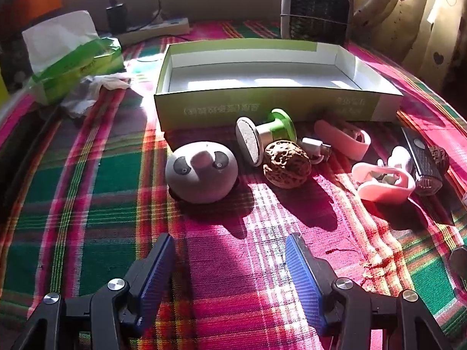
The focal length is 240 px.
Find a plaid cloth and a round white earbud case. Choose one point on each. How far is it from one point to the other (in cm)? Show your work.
Plaid cloth: at (231, 342), depth ~ 9.0 cm
Round white earbud case: at (201, 172), depth ~ 13.7 cm
Difference in the image plane ~ 8.1 cm
Depth difference = 13.7 - 9.0 = 4.7 cm
Straight-line distance = sqrt(difference in the image plane**2 + depth difference**2) = sqrt(8.1**2 + 4.7**2) = 9.4 cm
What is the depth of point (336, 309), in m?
0.064
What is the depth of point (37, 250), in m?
0.115
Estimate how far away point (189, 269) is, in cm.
11.4
